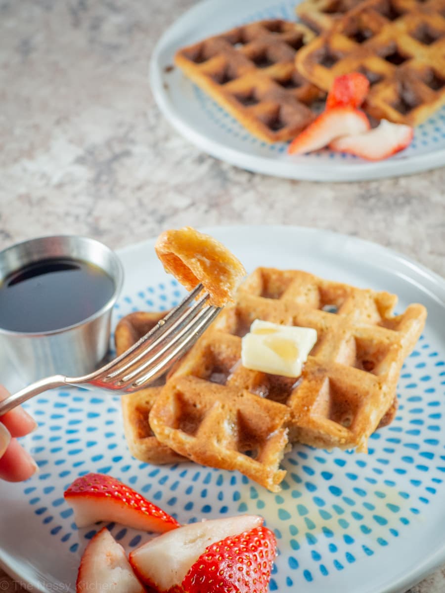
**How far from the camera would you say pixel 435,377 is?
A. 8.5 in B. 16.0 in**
B

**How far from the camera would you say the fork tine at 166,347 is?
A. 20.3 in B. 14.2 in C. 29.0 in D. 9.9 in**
B

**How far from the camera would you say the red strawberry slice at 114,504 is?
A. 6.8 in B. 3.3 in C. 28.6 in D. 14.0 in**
D

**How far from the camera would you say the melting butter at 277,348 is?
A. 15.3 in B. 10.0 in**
A

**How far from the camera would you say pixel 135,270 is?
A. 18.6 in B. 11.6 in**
A

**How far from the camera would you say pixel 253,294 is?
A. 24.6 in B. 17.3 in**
B

